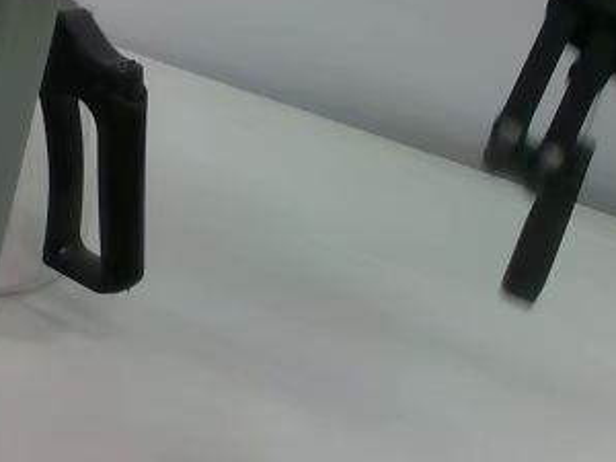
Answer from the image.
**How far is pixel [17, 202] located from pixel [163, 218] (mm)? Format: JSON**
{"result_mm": 78}

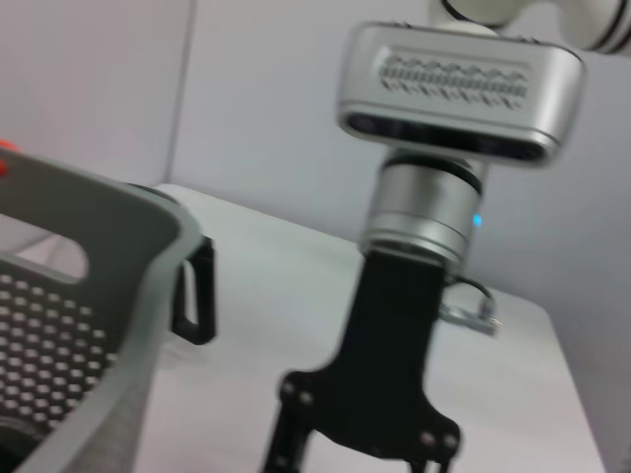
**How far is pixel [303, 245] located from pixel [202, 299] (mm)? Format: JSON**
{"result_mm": 348}

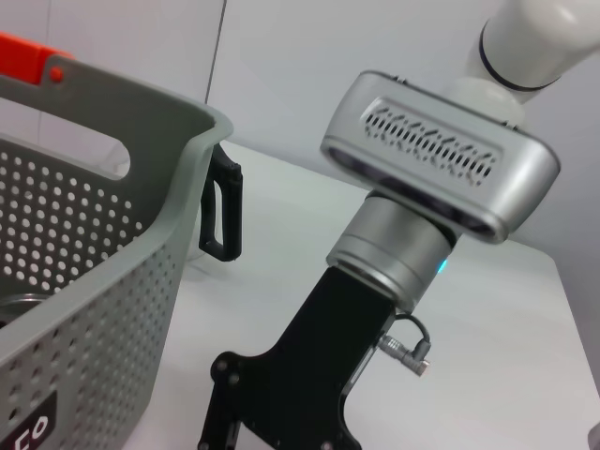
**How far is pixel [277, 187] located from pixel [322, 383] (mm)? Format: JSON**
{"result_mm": 557}

